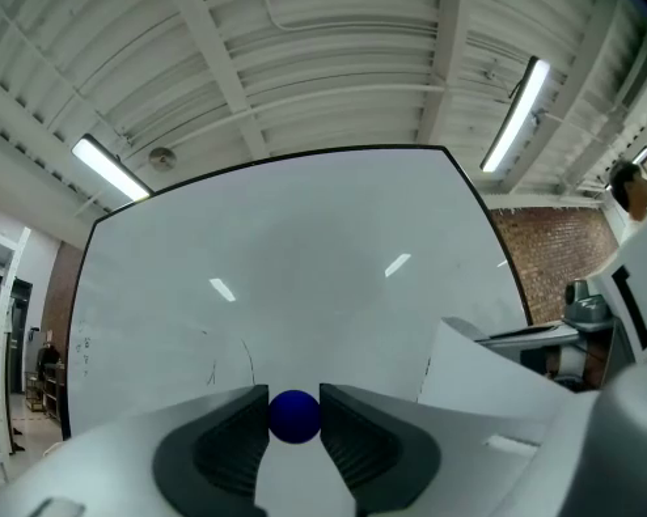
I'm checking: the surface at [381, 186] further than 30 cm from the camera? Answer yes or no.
yes
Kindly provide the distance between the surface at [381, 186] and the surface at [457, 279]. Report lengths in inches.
I'd say 10.0 in.
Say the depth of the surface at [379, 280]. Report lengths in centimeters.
About 34.8 cm.
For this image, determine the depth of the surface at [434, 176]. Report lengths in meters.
Its depth is about 0.475 m.
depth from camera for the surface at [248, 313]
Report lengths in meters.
About 0.315 m.
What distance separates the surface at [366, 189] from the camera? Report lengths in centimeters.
44.4 cm.
